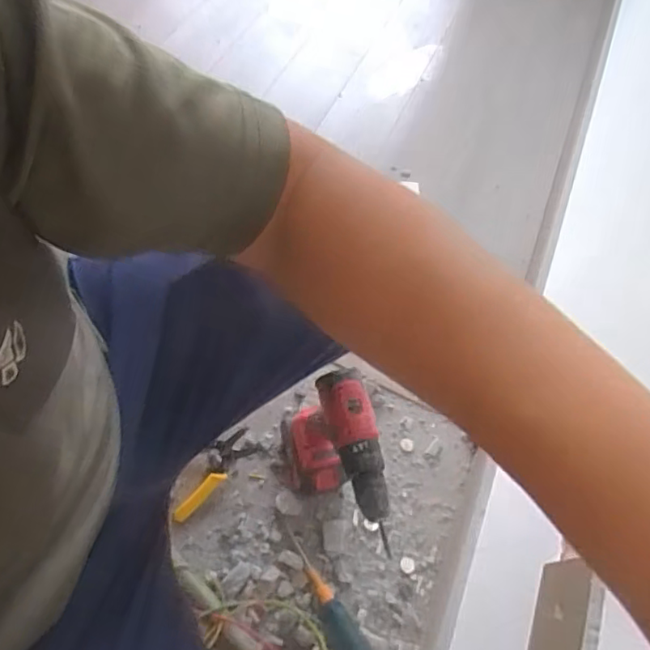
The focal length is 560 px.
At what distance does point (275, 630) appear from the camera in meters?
0.752

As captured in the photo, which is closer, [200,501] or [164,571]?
[164,571]

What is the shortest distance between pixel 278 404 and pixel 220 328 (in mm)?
404

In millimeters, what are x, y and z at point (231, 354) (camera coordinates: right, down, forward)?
(-89, 28, 527)

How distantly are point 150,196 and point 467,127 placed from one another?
66.71 inches

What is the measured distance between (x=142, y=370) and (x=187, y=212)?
320 millimetres

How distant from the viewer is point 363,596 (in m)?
0.782

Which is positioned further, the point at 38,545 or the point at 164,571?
the point at 164,571

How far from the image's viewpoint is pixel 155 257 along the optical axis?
1.659 ft

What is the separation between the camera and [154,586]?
1.692ft

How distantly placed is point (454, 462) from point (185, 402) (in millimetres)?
507

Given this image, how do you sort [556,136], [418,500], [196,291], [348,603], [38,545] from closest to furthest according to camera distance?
[38,545]
[196,291]
[348,603]
[418,500]
[556,136]

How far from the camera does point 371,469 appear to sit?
63.6cm

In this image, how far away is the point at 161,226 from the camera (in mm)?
244

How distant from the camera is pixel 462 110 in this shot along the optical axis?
173.2 centimetres

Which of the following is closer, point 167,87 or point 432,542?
point 167,87

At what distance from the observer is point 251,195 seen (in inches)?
9.94

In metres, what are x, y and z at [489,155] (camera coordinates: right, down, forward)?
(0.511, -0.534, 1.777)

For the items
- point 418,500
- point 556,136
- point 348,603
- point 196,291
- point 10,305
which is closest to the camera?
point 10,305

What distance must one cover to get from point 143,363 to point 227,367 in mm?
81

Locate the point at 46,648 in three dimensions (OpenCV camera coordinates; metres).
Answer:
(-0.237, 0.274, 0.477)

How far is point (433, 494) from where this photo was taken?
2.847ft

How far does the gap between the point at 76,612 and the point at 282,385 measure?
26.9 cm
